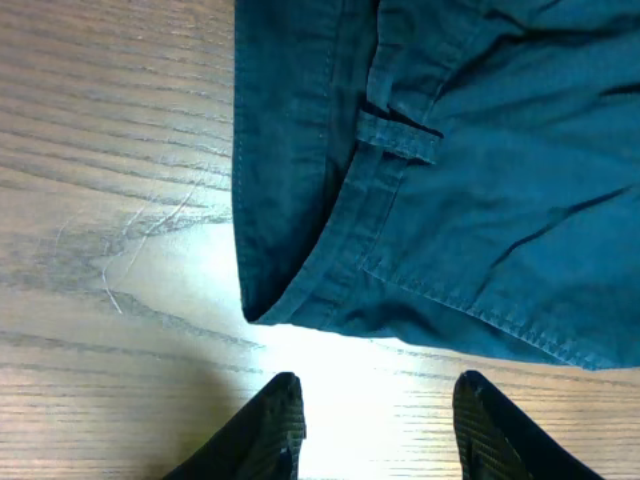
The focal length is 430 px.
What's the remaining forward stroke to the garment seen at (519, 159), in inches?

4.8 in.

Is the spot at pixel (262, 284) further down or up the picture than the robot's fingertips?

Up.

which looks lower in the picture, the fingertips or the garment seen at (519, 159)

The fingertips.

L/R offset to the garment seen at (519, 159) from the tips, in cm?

6.3 cm to the right.

